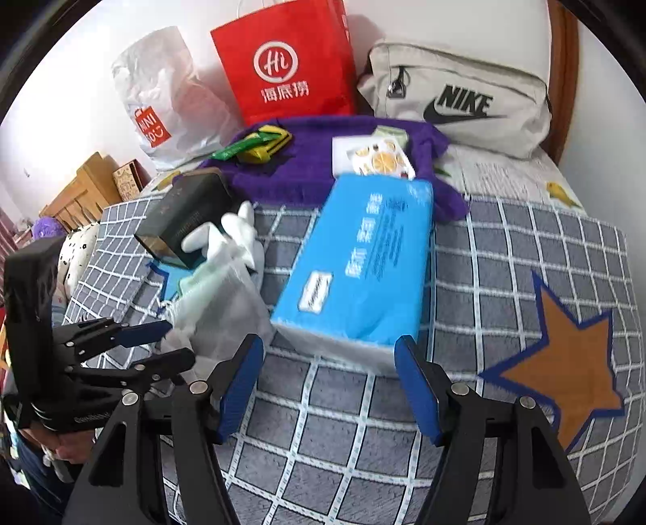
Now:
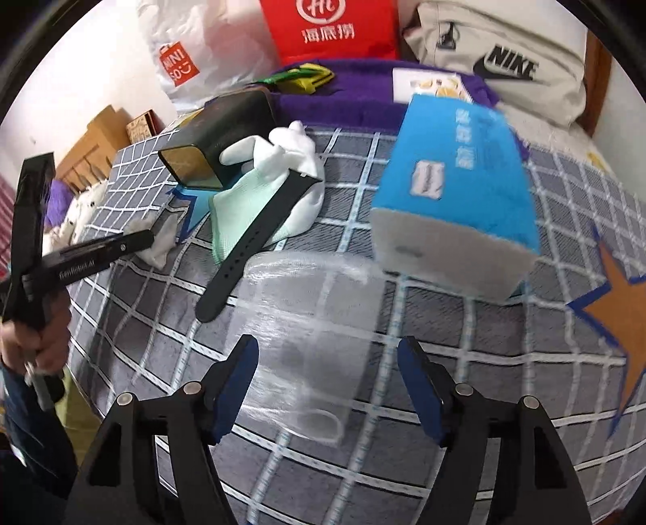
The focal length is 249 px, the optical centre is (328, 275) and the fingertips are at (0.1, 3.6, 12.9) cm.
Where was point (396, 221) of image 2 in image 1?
[290, 330]
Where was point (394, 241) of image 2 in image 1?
[298, 338]
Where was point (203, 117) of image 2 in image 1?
[167, 204]
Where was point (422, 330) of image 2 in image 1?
[327, 401]
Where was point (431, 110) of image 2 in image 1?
[346, 199]
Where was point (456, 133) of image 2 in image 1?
[360, 228]
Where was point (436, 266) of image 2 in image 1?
[338, 353]
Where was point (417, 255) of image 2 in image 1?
[321, 345]
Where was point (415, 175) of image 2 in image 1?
[306, 288]
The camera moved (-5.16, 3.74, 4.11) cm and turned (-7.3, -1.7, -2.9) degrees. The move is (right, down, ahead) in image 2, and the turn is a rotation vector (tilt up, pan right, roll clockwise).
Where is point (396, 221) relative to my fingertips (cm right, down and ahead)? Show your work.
Same point in image 1: (290, 330)
Lens distortion: small
Without the rotation = (290, 330) rotated by (7.3, 1.7, 2.9) degrees = (296, 296)
Disparity in x = 296 − 396 = -100 px
Pixels from centre = 296 − 328 = -32 px
Depth = (focal length × move right − pixels from centre × move ahead) ÷ disparity = (249 × (-5.16) − (-32) × 4.11) ÷ (-100) = (-1284.84 − (-131.52)) ÷ (-100) = -1153.32 ÷ (-100) = 11.5 cm
Right of the camera ≈ 3.3 cm
Down from the camera ≈ -2.6 cm
From the fingertips = (right, down, depth) − fingertips = (3.3, -2.6, 11.5) − (0.1, 3.6, 12.9) = (3.2, -6.2, -1.4) cm
Is that point where the fingertips would close? no
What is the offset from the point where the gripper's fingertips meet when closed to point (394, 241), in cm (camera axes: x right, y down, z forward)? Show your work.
Same point in image 1: (298, 338)
Lens distortion: small
Without the rotation = (298, 338) rotated by (7.3, 1.7, 2.9) degrees = (304, 304)
Disparity in x = 304 − 394 = -90 px
Pixels from centre = 304 − 328 = -24 px
Depth = (focal length × move right − pixels from centre × move ahead) ÷ disparity = (249 × (-5.16) − (-24) × 4.11) ÷ (-90) = (-1284.84 − (-98.64)) ÷ (-90) = -1186.2 ÷ (-90) = 13.2 cm
Right of the camera = (x − centre x) × depth ÷ focal length = (394 − 328) × 13.2 ÷ 249 = 3.5 cm
Down from the camera = (y − centre y) × depth ÷ focal length = (241 − 275) × 13.2 ÷ 249 = -1.8 cm
From the fingertips = (right, down, depth) − fingertips = (3.5, -1.8, 13.2) − (0.1, 3.6, 12.9) = (3.4, -5.4, 0.3) cm
Is that point where the fingertips would close? no
